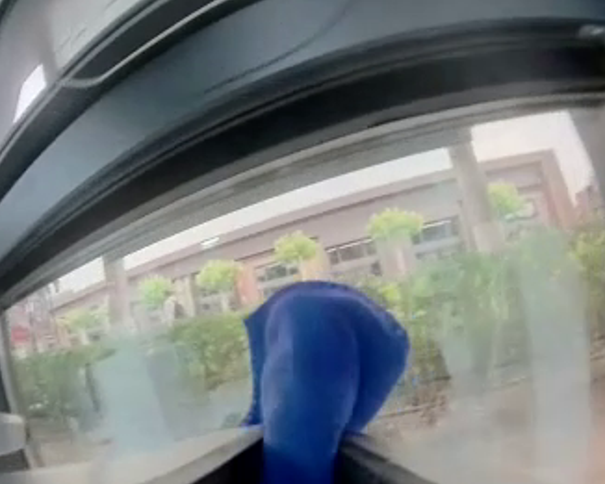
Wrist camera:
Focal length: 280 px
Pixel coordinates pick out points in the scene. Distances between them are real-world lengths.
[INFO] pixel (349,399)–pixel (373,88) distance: 6.7 inches
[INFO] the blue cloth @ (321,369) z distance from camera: 3.3 inches
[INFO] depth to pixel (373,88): 6.4 inches
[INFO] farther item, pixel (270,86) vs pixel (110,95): Pixel (110,95)
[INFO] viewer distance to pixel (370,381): 3.5 inches
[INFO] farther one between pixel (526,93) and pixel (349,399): Pixel (526,93)
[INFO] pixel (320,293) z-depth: 3.9 inches
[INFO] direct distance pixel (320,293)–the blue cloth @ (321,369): 1.1 inches
